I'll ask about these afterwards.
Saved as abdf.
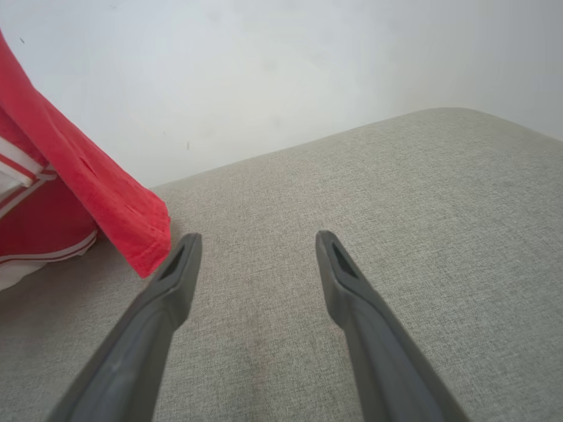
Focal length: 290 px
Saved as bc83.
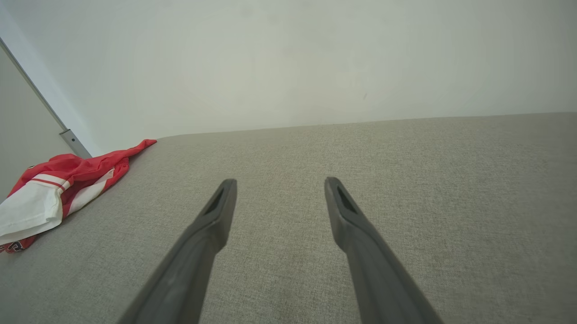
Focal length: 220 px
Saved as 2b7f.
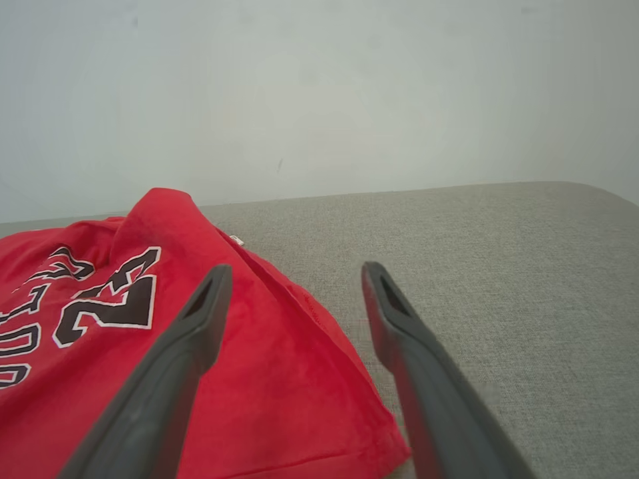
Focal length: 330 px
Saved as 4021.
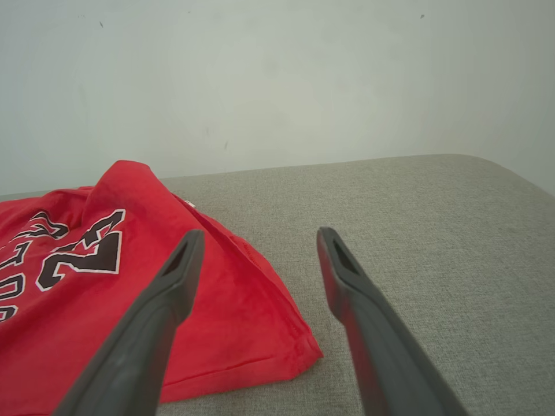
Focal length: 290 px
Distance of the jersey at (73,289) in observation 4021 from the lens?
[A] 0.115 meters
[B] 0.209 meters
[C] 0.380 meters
B
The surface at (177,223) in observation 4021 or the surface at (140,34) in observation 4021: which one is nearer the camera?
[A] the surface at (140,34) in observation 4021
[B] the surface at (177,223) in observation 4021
B
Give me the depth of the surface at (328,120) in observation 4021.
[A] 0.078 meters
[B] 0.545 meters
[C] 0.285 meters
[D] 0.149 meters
B
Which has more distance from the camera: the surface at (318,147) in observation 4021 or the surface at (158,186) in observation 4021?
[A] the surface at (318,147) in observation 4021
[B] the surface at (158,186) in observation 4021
A
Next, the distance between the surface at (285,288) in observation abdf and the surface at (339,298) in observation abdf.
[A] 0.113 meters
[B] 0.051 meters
A
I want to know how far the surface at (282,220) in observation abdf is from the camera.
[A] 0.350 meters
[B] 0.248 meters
B
